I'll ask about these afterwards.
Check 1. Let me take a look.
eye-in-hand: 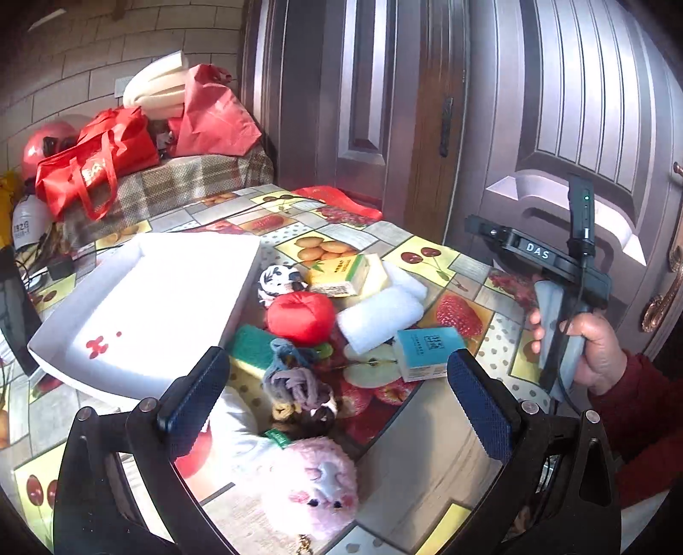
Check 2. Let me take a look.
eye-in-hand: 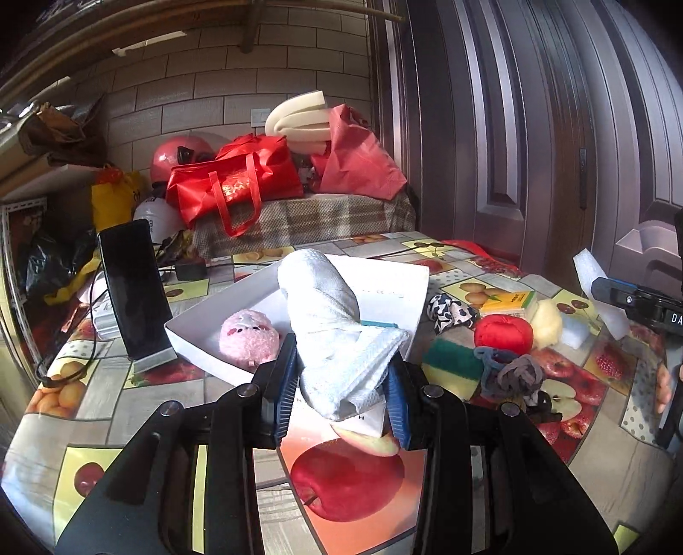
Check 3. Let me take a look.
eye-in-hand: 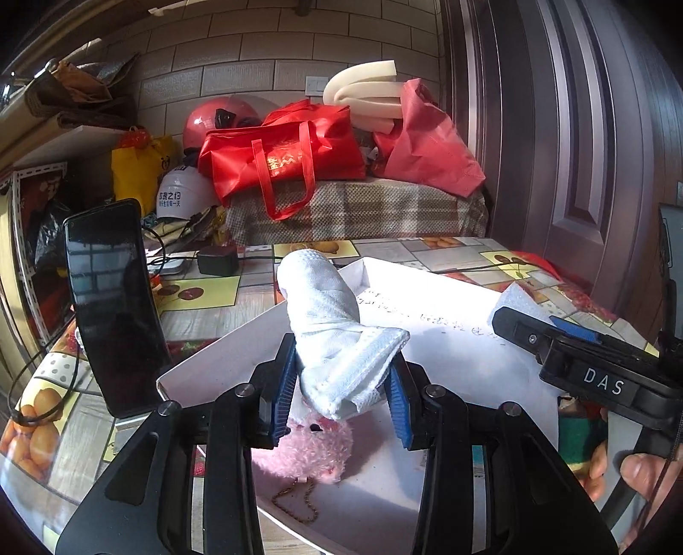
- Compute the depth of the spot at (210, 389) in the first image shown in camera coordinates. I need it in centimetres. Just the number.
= 9.0
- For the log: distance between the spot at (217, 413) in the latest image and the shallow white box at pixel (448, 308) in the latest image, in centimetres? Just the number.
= 29.8
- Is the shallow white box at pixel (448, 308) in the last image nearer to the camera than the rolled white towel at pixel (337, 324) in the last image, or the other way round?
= rolled white towel
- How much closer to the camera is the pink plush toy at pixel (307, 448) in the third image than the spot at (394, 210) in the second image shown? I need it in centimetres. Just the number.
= 70.7
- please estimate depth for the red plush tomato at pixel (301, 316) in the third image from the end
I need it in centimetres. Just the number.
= 24.4
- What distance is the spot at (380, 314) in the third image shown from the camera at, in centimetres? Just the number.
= 30.2
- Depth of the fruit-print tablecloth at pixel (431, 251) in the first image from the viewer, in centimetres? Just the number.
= 47.4
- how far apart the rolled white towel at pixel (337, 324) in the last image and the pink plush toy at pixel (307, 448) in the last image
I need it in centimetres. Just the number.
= 7.0
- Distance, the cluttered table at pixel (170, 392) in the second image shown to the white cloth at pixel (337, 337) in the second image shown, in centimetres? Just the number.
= 20.8
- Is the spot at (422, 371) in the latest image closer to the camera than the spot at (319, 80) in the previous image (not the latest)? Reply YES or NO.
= YES
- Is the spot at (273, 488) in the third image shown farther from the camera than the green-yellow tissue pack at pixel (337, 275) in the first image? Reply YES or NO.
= NO
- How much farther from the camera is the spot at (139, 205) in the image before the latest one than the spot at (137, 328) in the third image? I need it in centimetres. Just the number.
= 54.4
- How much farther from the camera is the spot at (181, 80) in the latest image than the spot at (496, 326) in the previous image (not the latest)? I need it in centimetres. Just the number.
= 39.3
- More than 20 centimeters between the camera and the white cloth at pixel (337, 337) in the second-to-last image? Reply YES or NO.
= NO
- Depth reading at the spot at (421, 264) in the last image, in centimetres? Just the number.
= 45.8
